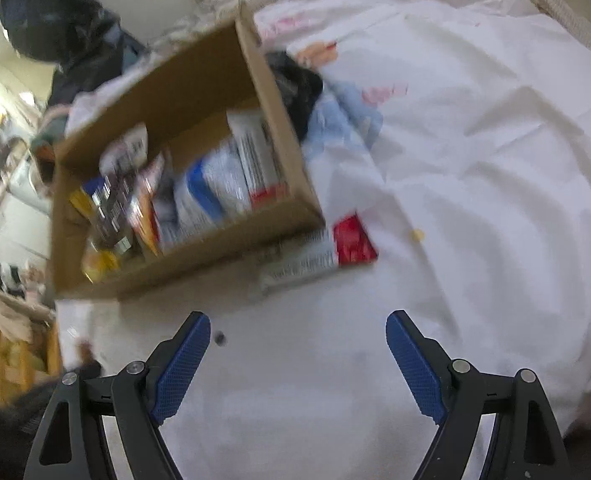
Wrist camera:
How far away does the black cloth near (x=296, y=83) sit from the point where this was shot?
265mm
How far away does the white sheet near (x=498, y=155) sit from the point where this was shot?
155mm
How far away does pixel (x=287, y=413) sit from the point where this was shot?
151mm
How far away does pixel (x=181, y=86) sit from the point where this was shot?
213mm
